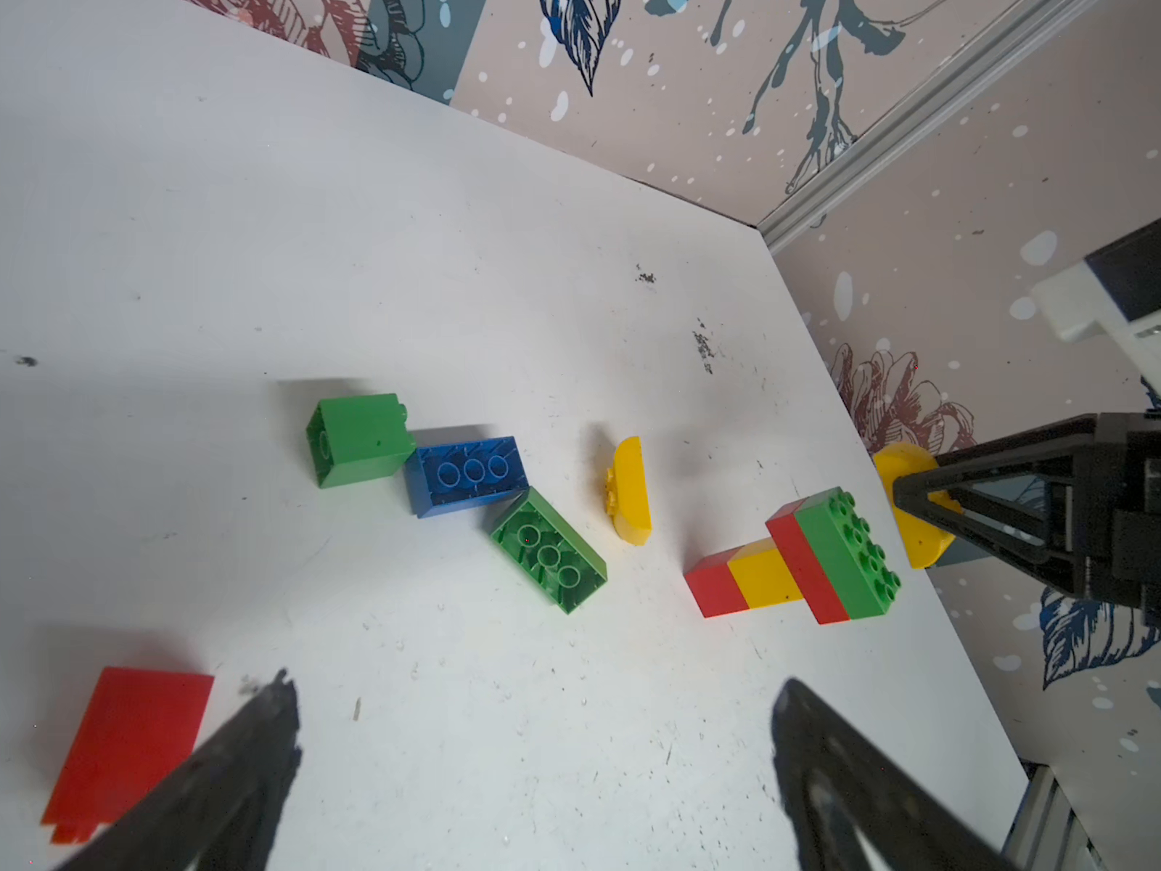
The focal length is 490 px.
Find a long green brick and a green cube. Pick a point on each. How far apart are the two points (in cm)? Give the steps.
Long green brick: at (547, 549), depth ≈ 28.0 cm
Green cube: at (358, 442), depth ≈ 23.0 cm
Gap across the image ≈ 10.8 cm
Depth gap = 28.0 - 23.0 = 5.0 cm
Total distance = sqrt(gap across the image^2 + depth gap^2) = sqrt(10.8^2 + 5.0^2) = 11.9 cm
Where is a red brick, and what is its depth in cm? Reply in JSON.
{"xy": [129, 744], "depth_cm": 15.0}
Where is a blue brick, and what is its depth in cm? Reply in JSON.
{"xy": [467, 474], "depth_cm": 27.9}
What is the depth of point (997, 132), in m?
0.579
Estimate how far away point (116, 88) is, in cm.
26.8
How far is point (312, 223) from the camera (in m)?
0.303
